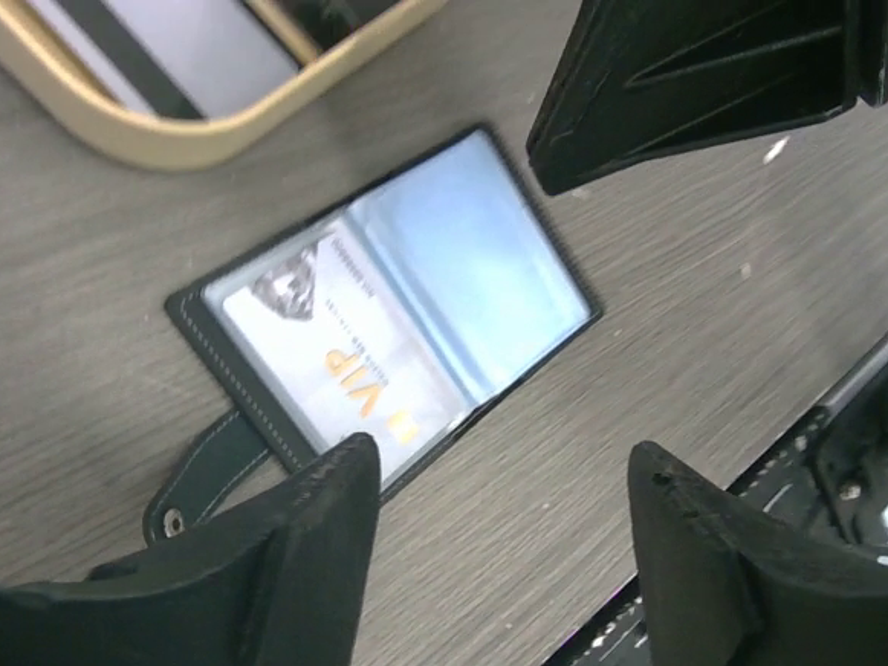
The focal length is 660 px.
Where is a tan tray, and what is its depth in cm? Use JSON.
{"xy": [158, 144], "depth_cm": 19.4}
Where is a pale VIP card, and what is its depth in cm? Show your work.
Pixel: (324, 327)
Edges: (282, 262), (413, 458)
Span in the image = sqrt((413 - 282)**2 + (458 - 262)**2) = 236 px
True span ~ 8.7 cm
Distance from the camera = focal length * true span / span in the image = 660 * 8.7 / 236 = 24.3 cm
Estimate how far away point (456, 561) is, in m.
0.269
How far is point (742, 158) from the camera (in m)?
0.395
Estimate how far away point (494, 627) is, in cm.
27.6
